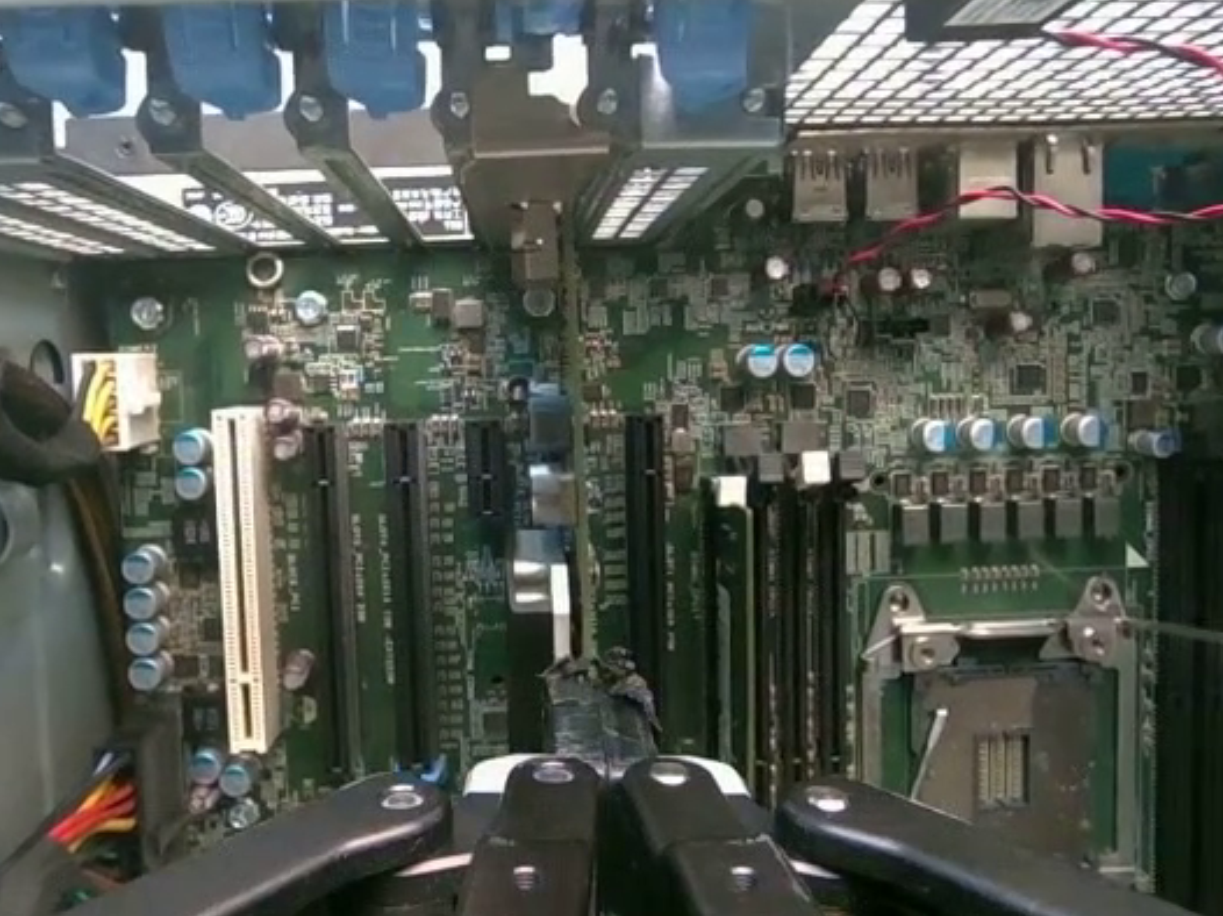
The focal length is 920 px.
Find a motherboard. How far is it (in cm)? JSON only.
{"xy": [826, 491], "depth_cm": 23.2}
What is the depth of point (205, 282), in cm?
23.4
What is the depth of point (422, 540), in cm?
23.6
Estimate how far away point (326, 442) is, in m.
0.230
